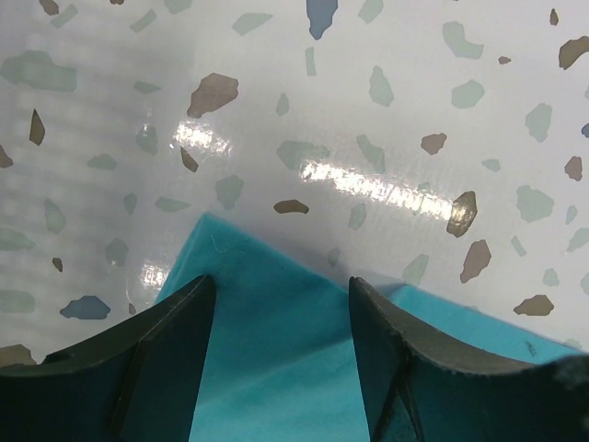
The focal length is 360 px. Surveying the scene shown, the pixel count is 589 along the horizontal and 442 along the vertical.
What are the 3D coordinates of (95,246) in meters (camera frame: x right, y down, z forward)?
(-0.084, 0.009, 0.146)

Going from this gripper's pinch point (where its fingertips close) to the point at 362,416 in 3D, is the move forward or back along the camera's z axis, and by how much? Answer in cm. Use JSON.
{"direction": "forward", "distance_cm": 1.8}

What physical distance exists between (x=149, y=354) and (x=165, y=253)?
0.073m

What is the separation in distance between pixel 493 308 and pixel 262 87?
0.143 m

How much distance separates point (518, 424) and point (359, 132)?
0.395ft

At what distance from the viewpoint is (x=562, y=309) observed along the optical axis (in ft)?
0.559

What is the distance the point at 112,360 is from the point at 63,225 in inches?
3.93

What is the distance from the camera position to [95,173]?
0.461ft

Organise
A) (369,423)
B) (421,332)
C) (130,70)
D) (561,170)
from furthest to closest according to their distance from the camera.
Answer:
(561,170) > (130,70) > (369,423) > (421,332)

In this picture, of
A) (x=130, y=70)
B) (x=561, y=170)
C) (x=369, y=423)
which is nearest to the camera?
(x=369, y=423)

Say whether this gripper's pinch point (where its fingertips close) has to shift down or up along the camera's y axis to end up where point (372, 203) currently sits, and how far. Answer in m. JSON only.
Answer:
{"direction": "up", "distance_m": 0.033}

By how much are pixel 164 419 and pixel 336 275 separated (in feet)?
0.287

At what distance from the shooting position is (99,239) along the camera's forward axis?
14.5 cm

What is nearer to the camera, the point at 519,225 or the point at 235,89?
the point at 235,89

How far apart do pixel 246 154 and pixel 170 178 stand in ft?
0.104

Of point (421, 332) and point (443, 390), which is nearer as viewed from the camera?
point (443, 390)

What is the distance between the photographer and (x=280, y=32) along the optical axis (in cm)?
13.6

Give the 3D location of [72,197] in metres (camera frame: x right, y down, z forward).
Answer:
(-0.091, -0.011, 0.141)

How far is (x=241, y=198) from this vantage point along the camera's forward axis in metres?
0.147

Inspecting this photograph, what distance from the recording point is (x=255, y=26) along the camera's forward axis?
13.5 cm

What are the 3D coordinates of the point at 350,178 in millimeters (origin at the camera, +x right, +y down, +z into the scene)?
(21, -19, 149)

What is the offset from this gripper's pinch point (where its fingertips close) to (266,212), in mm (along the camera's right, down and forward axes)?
(-6, -29, 1)

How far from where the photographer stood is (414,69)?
0.143 meters

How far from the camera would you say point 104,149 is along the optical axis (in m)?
0.139

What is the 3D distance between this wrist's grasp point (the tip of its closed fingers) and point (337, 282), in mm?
26

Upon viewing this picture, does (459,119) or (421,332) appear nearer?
(421,332)

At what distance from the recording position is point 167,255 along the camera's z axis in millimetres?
149
